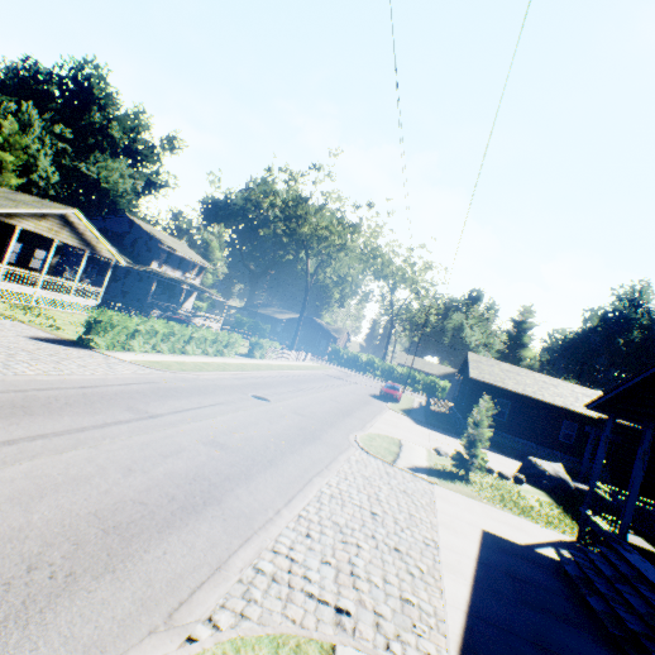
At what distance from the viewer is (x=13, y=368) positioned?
12.8 meters

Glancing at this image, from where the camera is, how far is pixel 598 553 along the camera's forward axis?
11261mm

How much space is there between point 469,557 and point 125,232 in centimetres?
4911

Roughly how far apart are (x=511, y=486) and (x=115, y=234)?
47705 mm

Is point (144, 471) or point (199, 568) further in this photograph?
point (144, 471)

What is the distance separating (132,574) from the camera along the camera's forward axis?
19.2 ft

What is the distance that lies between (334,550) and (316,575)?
1.05 meters

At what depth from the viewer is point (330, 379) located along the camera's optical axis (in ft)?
133

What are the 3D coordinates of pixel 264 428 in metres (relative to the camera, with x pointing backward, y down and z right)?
(-15.35, 3.73, -2.29)

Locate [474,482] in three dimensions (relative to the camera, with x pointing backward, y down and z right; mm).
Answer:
(-17229, 6547, 6285)

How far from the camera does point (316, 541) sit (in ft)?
27.0

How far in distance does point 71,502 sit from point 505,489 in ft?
54.0

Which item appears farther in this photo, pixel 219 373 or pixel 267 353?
pixel 267 353

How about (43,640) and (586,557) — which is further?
(586,557)

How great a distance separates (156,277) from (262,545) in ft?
122

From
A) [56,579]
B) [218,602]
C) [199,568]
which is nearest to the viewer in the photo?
[56,579]

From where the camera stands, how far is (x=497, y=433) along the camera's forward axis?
3191cm

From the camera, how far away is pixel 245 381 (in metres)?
24.2

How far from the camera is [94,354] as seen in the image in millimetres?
18304

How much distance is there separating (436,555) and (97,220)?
52321mm

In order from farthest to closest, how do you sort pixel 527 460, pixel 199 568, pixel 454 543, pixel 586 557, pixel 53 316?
pixel 53 316, pixel 527 460, pixel 586 557, pixel 454 543, pixel 199 568

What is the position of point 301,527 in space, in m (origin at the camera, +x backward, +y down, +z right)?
(-8.61, 4.14, -0.51)

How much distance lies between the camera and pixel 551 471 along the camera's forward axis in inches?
828
